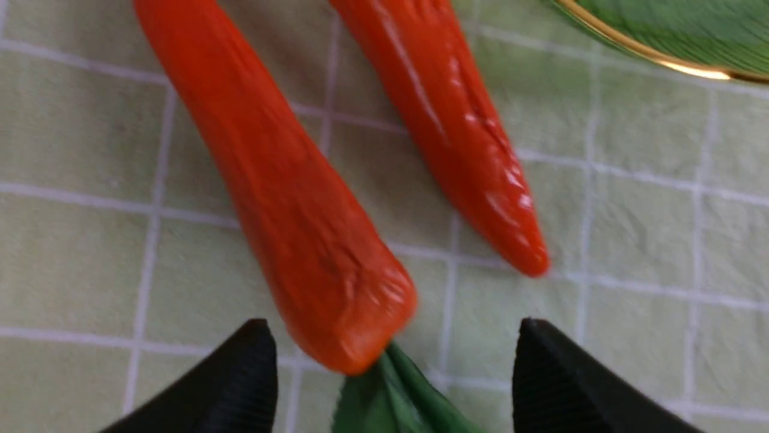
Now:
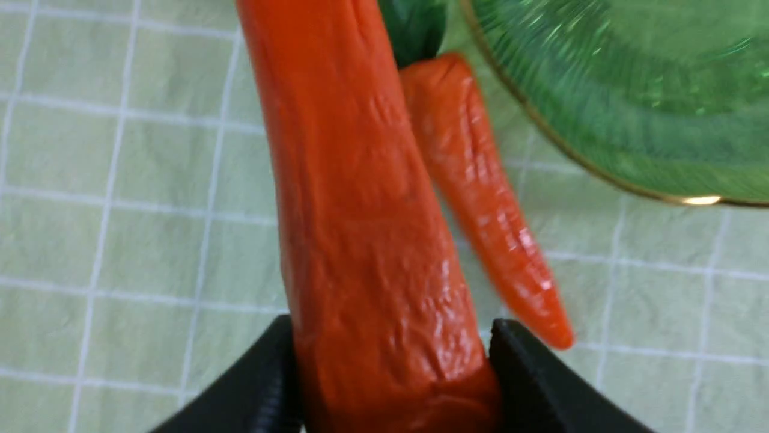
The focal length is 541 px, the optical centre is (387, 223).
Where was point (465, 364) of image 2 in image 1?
moved
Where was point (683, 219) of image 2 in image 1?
[667, 117]
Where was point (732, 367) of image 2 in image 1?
[731, 311]
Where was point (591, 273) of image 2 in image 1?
[562, 182]
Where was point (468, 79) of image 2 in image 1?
out of view
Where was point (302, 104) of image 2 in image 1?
moved
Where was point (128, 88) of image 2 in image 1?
out of view
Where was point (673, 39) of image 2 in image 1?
out of view
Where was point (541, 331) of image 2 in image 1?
[504, 252]
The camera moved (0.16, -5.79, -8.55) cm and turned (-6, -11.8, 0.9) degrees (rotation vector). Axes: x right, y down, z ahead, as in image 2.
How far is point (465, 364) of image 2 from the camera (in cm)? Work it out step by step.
Same point in image 1: it moved, so can't triangulate
Estimated depth ≈ 9.0 cm
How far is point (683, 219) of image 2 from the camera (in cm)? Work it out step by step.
Same point in image 1: (667, 117)
Lens distortion: small
With the camera's turn undone = (667, 117) rotated by (6, 11.8, -0.9) degrees = (837, 30)
Shift in y = 30 - 219 = -189 px
Pixels from centre = 30 - 223 = -193 px
Depth = (focal length · move down - pixels from centre · move ahead) / shift = (541 · (-5.79) - (-193) · (-8.55)) / (-189) = (-3132.39 - 1650.15) / (-189) = -4782.54 / (-189) = 25.3 cm
